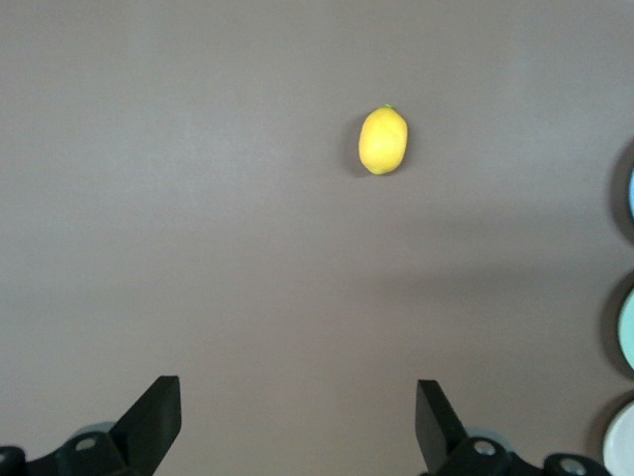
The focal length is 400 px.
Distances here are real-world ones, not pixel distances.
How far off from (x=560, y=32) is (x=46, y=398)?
0.935 metres

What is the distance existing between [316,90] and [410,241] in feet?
0.821

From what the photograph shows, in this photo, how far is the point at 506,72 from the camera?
546 millimetres

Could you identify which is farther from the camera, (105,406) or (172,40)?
(105,406)

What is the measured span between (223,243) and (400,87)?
0.334 meters

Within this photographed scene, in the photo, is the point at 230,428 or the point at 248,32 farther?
the point at 230,428

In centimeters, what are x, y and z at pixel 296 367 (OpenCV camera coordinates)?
(-3.1, 19.9, 61.2)

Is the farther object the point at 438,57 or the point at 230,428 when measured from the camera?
the point at 230,428

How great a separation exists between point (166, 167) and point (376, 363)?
425mm

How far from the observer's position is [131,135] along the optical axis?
1.902 feet

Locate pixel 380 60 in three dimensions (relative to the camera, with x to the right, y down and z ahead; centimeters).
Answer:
(8.8, -24.3, 55.3)

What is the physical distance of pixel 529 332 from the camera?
1.930 feet

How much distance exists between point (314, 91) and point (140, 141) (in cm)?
25.8

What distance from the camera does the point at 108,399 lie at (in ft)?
2.077

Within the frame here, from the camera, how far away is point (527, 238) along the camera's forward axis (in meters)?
0.572

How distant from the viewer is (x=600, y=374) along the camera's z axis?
592 millimetres

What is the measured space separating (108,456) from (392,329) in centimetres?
53.1

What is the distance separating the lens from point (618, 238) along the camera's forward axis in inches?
22.27

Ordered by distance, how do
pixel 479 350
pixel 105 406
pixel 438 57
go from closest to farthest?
1. pixel 438 57
2. pixel 479 350
3. pixel 105 406

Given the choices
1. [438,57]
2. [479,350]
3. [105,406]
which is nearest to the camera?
[438,57]

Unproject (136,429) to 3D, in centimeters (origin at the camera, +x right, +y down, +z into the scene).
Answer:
(-5.2, 5.5, 11.5)

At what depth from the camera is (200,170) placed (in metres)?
0.581

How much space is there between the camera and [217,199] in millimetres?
585
